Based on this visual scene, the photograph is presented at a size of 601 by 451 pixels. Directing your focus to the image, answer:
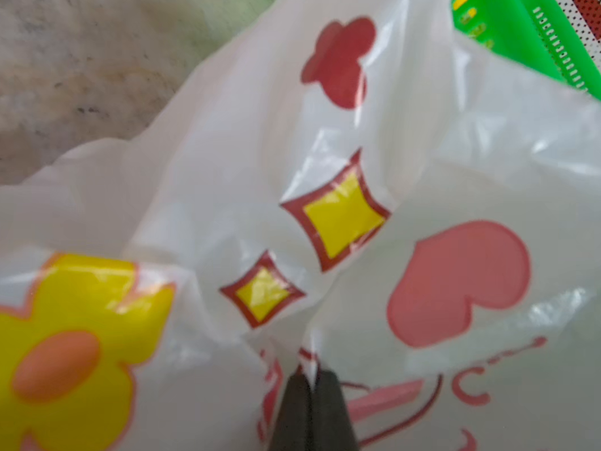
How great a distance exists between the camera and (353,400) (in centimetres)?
10.4

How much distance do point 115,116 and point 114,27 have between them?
35mm

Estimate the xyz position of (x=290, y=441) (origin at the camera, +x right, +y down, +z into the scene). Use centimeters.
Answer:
(-0.2, 3.7, 7.6)

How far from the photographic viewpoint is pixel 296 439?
0.250 ft

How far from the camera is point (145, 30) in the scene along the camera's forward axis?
5.45 inches

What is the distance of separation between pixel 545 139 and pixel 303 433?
71 millimetres

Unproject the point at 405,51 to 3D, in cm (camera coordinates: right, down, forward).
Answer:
(2.0, -3.1, 7.0)

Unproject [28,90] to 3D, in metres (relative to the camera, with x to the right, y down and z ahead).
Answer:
(-0.077, -0.036, 0.105)

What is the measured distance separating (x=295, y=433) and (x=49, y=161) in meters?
0.089

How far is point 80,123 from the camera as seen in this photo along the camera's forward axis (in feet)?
0.368

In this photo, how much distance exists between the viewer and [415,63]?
7.0 cm

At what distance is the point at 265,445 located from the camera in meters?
0.094

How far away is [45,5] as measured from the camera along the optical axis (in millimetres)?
116

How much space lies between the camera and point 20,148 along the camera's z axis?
0.328ft

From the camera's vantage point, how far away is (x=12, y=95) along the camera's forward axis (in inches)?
4.03
